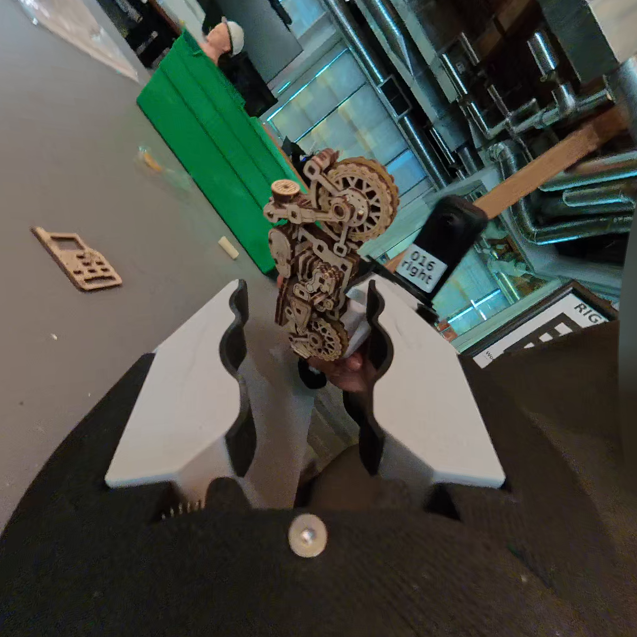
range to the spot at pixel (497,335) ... 77.1 cm
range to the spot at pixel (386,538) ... 5.1 cm
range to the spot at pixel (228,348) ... 9.7 cm
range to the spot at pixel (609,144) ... 256.7 cm
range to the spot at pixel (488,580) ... 4.7 cm
